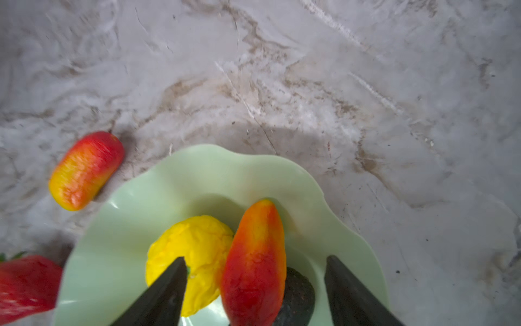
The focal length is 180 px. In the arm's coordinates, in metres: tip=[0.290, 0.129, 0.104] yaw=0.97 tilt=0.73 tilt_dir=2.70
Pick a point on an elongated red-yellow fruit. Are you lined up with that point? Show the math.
Elongated red-yellow fruit: pixel (254, 275)
Spot straight below the gripper: (259, 255)
Offset right in the picture: about -0.003 m
Offset up in the picture: about -0.009 m
Picture right, in the arm's axes = (cos(yaw), sin(yaw)) = (cos(0.97), sin(0.97)) = (0.565, 0.825)
Picture up, in the arm's axes = (-sin(yaw), cos(yaw)) = (-0.825, 0.565)
Move = offset right * picture right + offset up * picture up = -0.003 * (0.565, 0.825) + (-0.009) * (-0.825, 0.565) = (0.006, -0.008) m
New position = tip + move = (0.290, 0.129) + (0.006, -0.008) = (0.296, 0.121) m
Length of the move = sqrt(0.006^2 + (-0.008)^2) = 0.010 m
Lined up (within 0.02 m)? 0.010 < 0.02, so yes
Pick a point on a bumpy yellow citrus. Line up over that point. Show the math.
Bumpy yellow citrus: pixel (198, 239)
Spot straight below the gripper: (259, 255)
Offset right in the picture: about -0.044 m
Offset up in the picture: about 0.007 m
Picture right, in the arm's axes = (cos(yaw), sin(yaw)) = (cos(0.97), sin(0.97)) = (0.565, 0.825)
Picture up, in the arm's axes = (-sin(yaw), cos(yaw)) = (-0.825, 0.565)
Move = offset right * picture right + offset up * picture up = -0.044 * (0.565, 0.825) + 0.007 * (-0.825, 0.565) = (-0.031, -0.032) m
New position = tip + move = (0.290, 0.129) + (-0.031, -0.032) = (0.259, 0.097) m
Length of the move = sqrt((-0.031)^2 + (-0.032)^2) = 0.045 m
Lined up already (within 0.02 m)? 0.045 >= 0.02, so no
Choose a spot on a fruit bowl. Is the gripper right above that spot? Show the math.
Fruit bowl: pixel (207, 180)
Spot straight below the gripper: (259, 255)
Offset right in the picture: about -0.046 m
Offset up in the picture: about 0.048 m
Picture right, in the arm's axes = (cos(yaw), sin(yaw)) = (cos(0.97), sin(0.97)) = (0.565, 0.825)
Picture up, in the arm's axes = (-sin(yaw), cos(yaw)) = (-0.825, 0.565)
Move = offset right * picture right + offset up * picture up = -0.046 * (0.565, 0.825) + 0.048 * (-0.825, 0.565) = (-0.066, -0.011) m
New position = tip + move = (0.290, 0.129) + (-0.066, -0.011) = (0.224, 0.118) m
Length of the move = sqrt((-0.066)^2 + (-0.011)^2) = 0.067 m
Lined up (within 0.02 m)? 0.067 >= 0.02, so no
